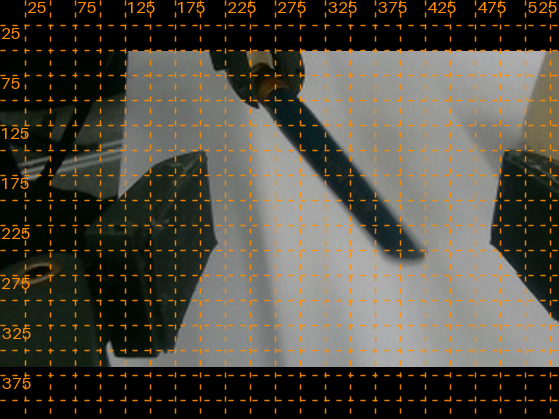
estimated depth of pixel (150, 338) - 7.6 cm
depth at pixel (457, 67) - 33.7 cm
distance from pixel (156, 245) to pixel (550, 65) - 24.1 cm
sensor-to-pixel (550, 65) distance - 21.9 cm
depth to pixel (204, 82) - 37.5 cm
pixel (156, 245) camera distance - 7.4 cm
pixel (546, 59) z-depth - 22.2 cm
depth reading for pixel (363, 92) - 33.5 cm
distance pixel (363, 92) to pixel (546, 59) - 14.1 cm
